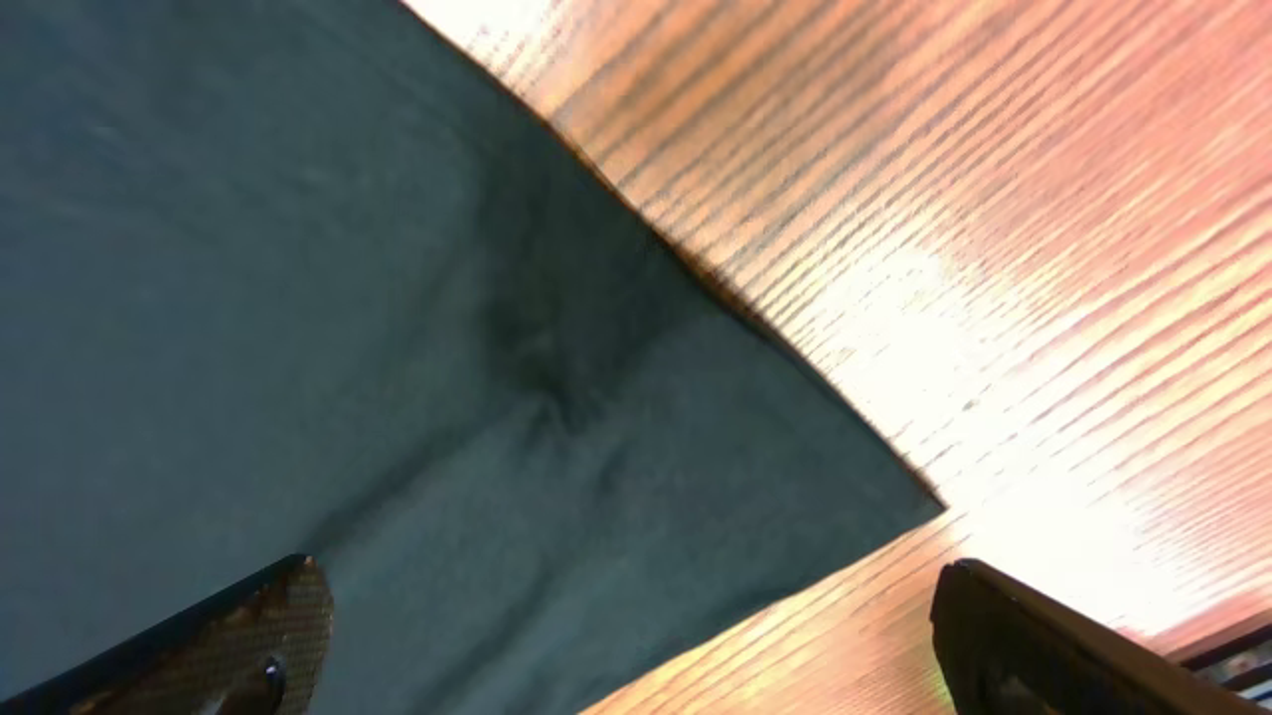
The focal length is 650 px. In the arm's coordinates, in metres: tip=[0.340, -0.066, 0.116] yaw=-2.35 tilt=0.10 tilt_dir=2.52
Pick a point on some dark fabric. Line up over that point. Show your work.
Dark fabric: pixel (372, 358)
Spot straight below the gripper: (626, 269)
Gap right in the picture ≈ -0.086 m
Gap up in the picture ≈ -0.033 m
Picture right, in the arm's axes = (cos(yaw), sin(yaw)) = (cos(-2.35), sin(-2.35)) = (-0.703, -0.711)
Picture up, in the arm's axes = (-sin(yaw), cos(yaw)) = (0.711, -0.703)
Move = gap right · picture right + gap up · picture up = -0.086 · (-0.703, -0.711) + (-0.033) · (0.711, -0.703) = (0.037, 0.084) m
Goal = tip + move = (0.340, -0.066) + (0.037, 0.084) = (0.377, 0.018) m
Distance to move = √(0.037² + 0.084²) = 0.092 m
Lined up before the move (within 0.02 m)? 0.092 ≥ 0.02, so no
